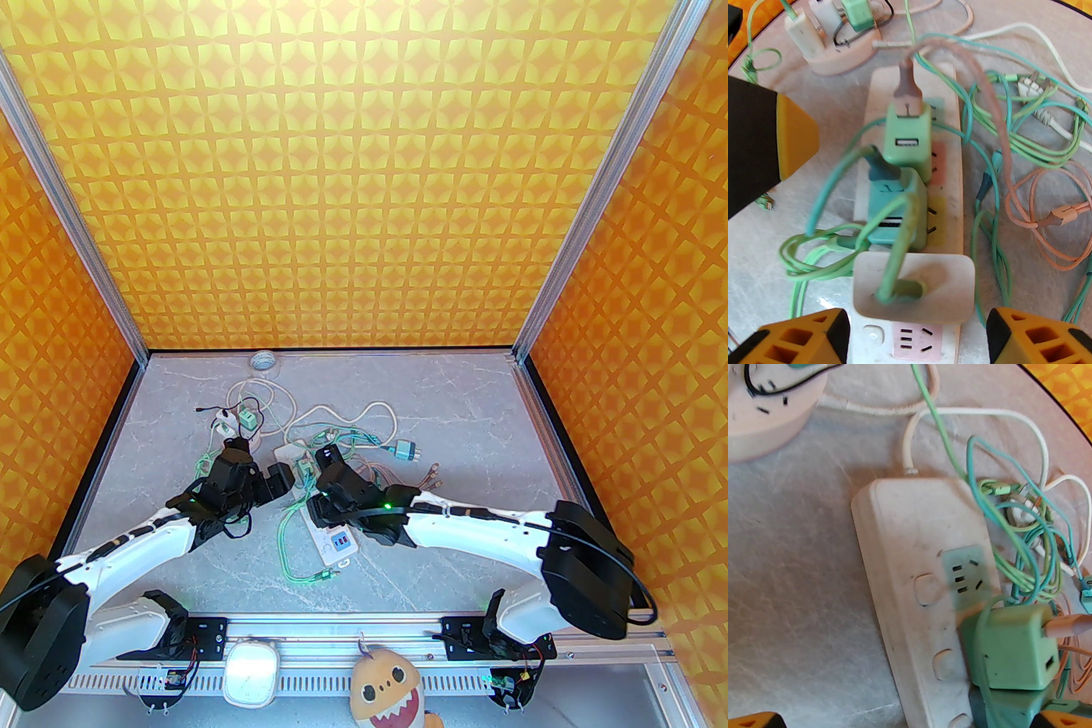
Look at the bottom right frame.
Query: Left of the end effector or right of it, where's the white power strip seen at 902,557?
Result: right
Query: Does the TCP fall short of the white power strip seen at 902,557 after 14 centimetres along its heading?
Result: no
